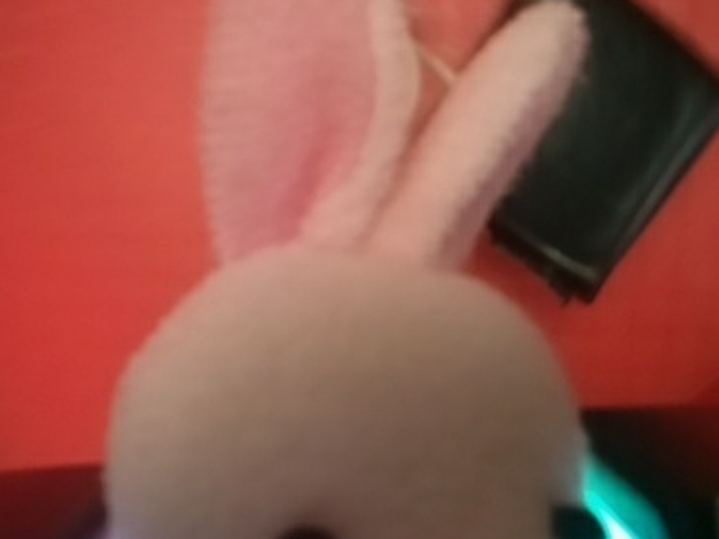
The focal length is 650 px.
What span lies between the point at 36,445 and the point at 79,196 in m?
0.063

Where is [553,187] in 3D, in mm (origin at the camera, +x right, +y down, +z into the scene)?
(35, -15, 115)

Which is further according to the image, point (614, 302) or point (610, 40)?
point (614, 302)

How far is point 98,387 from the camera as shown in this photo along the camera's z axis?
153mm

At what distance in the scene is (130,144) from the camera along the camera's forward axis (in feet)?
0.466

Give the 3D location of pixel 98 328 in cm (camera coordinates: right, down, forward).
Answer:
(-6.1, 1.4, 15.0)

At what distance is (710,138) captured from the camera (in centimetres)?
11.2

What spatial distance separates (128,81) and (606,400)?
0.128 m

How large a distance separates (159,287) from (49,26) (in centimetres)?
6.3

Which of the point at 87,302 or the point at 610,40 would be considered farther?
the point at 87,302

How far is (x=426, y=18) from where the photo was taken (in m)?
0.134

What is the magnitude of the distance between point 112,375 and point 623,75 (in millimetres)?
127

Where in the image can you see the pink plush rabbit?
(347,453)

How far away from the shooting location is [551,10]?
11.0 centimetres

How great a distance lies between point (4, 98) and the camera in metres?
0.142

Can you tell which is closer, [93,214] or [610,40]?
[610,40]

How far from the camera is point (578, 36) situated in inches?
4.33

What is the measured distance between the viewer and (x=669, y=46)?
0.111 meters
